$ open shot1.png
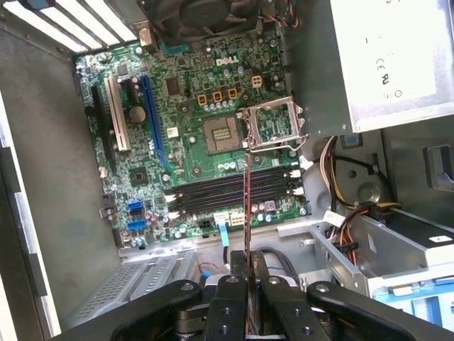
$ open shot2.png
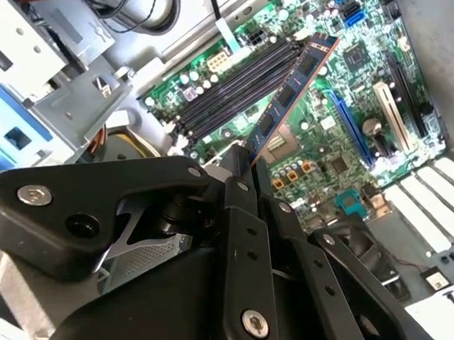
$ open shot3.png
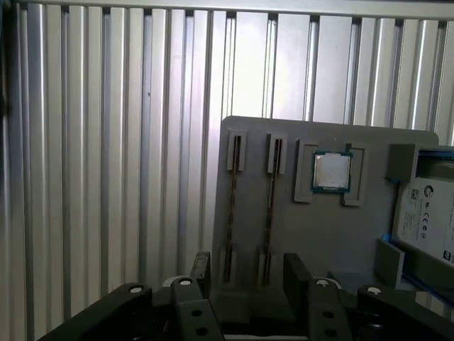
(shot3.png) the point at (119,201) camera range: 0.281 m
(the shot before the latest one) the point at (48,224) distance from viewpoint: 0.065 m
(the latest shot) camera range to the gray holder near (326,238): 0.272 m
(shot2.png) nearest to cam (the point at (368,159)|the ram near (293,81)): the ram near (293,81)
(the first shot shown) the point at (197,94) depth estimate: 0.336 m
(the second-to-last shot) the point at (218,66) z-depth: 0.302 m
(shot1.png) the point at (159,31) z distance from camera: 0.248 m
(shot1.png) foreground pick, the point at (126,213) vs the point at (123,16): the point at (123,16)
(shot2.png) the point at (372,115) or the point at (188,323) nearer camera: the point at (188,323)
